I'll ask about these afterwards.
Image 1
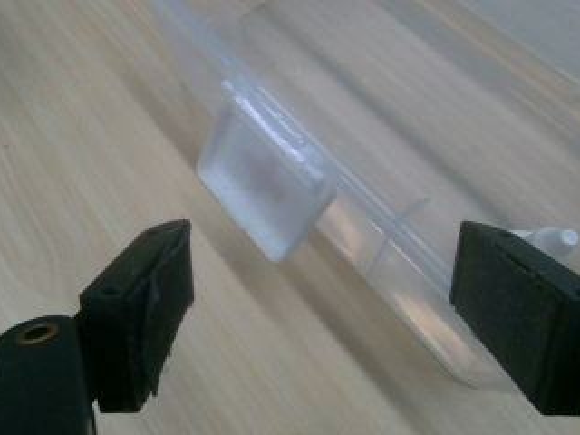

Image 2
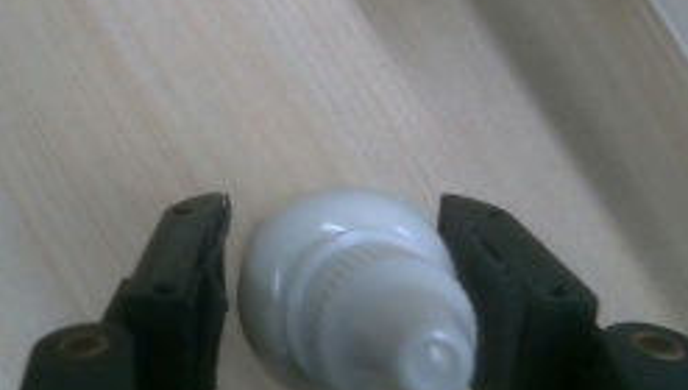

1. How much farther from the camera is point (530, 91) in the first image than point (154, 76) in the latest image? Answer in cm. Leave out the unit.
14.5
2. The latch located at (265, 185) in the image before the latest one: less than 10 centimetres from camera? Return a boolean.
false
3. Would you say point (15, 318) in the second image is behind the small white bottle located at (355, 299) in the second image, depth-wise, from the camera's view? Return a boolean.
true
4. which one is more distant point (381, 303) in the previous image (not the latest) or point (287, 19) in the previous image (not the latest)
point (287, 19) in the previous image (not the latest)
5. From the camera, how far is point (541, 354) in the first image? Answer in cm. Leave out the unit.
7.1
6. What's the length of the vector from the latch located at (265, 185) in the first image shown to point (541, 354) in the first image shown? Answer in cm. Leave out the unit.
12.9
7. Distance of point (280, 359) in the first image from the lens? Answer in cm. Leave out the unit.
21.8
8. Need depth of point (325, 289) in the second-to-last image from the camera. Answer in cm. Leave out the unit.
23.0
